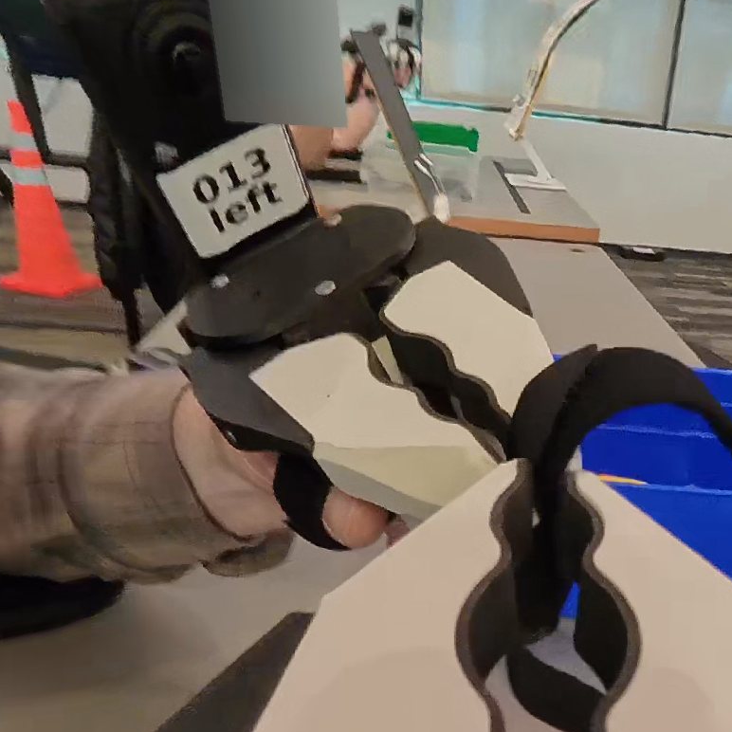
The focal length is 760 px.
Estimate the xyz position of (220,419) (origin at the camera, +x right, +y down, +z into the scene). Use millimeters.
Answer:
(-35, 16, 211)

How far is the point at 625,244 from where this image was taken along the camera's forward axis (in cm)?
503.9

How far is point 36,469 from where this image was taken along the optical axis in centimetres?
38.4

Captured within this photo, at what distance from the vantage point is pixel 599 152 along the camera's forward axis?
491.8 cm

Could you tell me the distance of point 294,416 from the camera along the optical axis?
0.640ft

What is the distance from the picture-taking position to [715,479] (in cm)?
57.4

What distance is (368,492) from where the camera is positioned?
179 millimetres

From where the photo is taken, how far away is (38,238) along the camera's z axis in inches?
146.50

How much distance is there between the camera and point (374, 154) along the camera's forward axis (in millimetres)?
2101

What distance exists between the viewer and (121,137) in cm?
23.7

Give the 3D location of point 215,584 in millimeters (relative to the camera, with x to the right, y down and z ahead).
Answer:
(-88, 134, 477)
